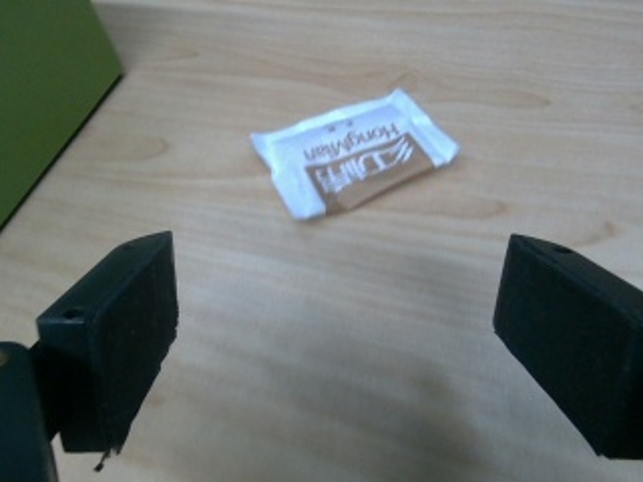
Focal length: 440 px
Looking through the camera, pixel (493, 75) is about 19 cm away.
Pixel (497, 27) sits 21 cm from the camera.
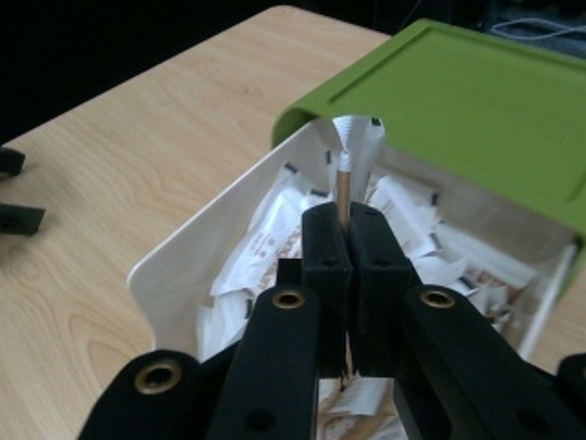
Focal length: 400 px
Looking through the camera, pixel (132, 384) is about 6 cm away.
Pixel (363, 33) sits 52 cm from the camera.
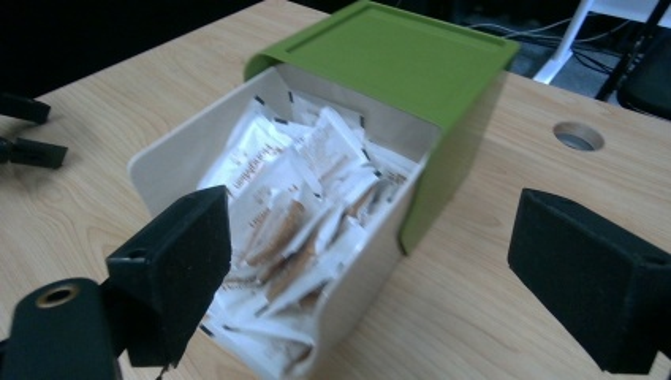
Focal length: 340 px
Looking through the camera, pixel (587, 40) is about 152 cm away.
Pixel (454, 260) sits 27 cm from the camera.
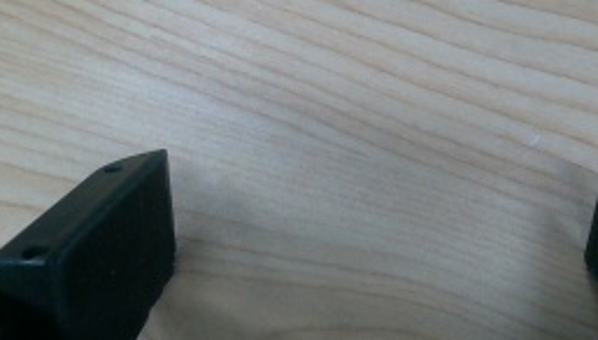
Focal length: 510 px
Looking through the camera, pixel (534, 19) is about 13 cm away.
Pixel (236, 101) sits 12 cm from the camera.
